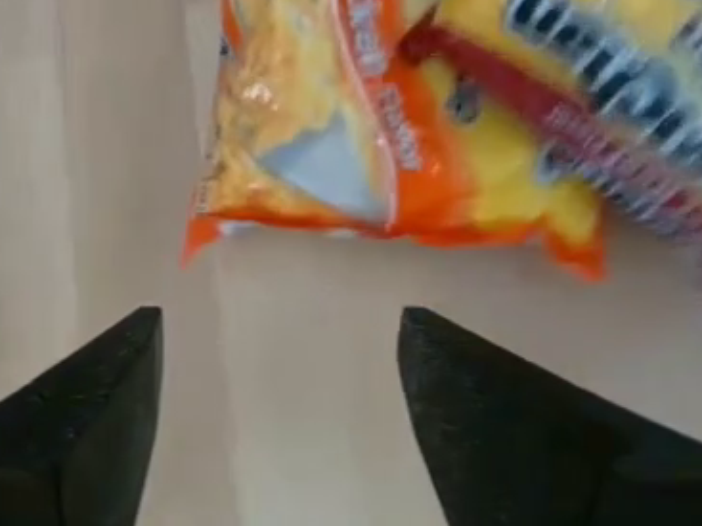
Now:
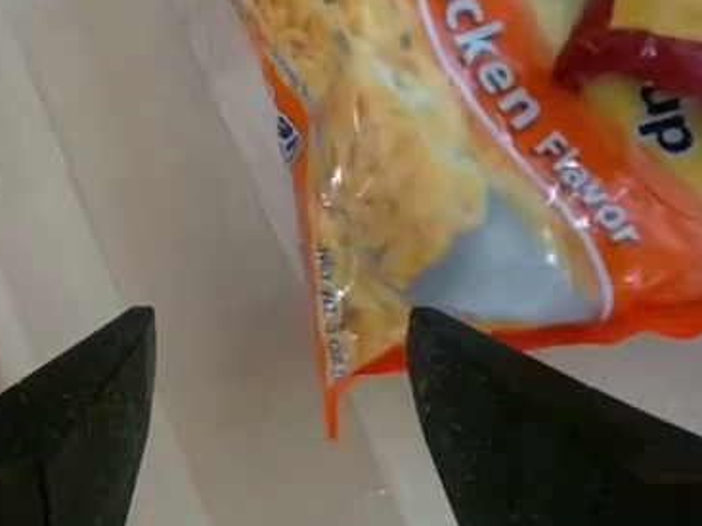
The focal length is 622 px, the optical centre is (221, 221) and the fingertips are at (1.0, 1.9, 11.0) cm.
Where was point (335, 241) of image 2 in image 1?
[227, 122]
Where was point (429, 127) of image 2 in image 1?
[310, 57]
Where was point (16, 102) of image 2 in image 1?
out of view
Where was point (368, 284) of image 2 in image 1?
[237, 150]
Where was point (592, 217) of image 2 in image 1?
[395, 148]
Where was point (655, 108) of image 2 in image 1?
[460, 88]
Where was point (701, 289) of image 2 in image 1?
[451, 222]
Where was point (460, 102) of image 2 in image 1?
[336, 48]
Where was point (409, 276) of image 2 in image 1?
[264, 149]
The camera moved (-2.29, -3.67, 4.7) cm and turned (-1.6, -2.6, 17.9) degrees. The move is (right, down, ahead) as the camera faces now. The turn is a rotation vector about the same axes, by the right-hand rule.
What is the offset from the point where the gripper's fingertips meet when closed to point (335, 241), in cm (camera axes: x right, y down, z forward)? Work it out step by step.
In image 1: (227, 122)
Lens distortion: small
Corrected for the turn = (227, 122) rotated by (1.6, 2.6, -17.9) degrees = (221, 103)
Parallax in y = 103 - 241 = -138 px
Pixels from centre = 103 - 221 = -118 px
Depth = (focal length * move down - pixels from centre * move ahead) / parallax = (622 * (-3.67) - (-118) * 4.7) / (-138) = (-2282.74 - (-554.6)) / (-138) = -1728.14 / (-138) = 12.5 cm
Right of the camera = (x - centre x) * depth / focal length = (335 - 221) * 12.5 / 622 = 2.3 cm
Down from the camera = (y - centre y) * depth / focal length = (241 - 221) * 12.5 / 622 = 0.4 cm
Offset = (right, down, depth) - fingertips = (2.3, 0.4, 12.5) - (1.0, 1.9, 11.0) = (1.3, -1.5, 1.5) cm
Between the fingers? no
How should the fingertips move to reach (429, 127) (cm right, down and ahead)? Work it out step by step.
In image 1: (310, 57)
Lens distortion: small
Corrected for the turn = (310, 57) rotated by (1.6, 2.6, -17.9) degrees = (281, 13)
Parallax in x = 281 - 429 = -148 px
Pixels from centre = 281 - 221 = 60 px
Depth = (focal length * move right - pixels from centre * move ahead) / parallax = (622 * (-2.29) - 60 * 4.7) / (-148) = (-1424.38 - 282) / (-148) = -1706.38 / (-148) = 11.5 cm
Right of the camera = (x - centre x) * depth / focal length = (429 - 221) * 11.5 / 622 = 3.8 cm
Down from the camera = (y - centre y) * depth / focal length = (127 - 221) * 11.5 / 622 = -1.7 cm
Offset = (right, down, depth) - fingertips = (3.8, -1.7, 11.5) - (1.0, 1.9, 11.0) = (2.8, -3.6, 0.5) cm
Between the fingers? no
